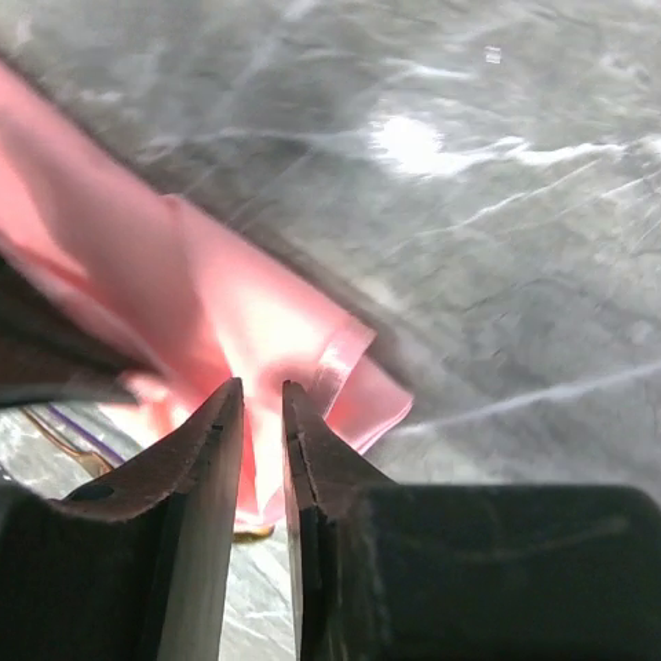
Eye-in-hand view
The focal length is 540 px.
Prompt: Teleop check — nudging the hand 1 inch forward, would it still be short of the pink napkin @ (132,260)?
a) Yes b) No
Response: a)

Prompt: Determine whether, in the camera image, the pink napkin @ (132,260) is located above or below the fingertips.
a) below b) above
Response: b)

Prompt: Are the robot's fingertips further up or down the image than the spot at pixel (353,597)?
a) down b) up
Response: b)

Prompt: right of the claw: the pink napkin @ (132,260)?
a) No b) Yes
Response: a)

